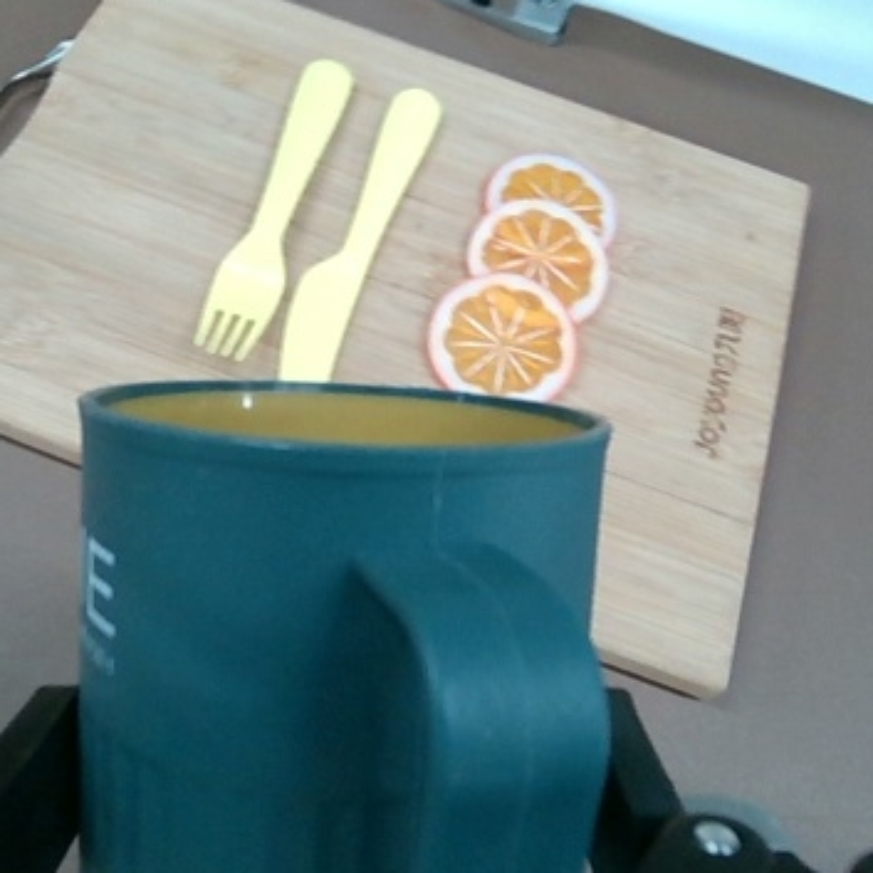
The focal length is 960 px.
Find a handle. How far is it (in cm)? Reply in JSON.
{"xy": [513, 730], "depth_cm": 9.2}
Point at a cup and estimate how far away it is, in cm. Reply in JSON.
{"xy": [347, 718], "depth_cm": 10.4}
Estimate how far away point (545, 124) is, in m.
0.428
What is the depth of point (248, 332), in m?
0.358
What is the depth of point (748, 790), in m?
0.322
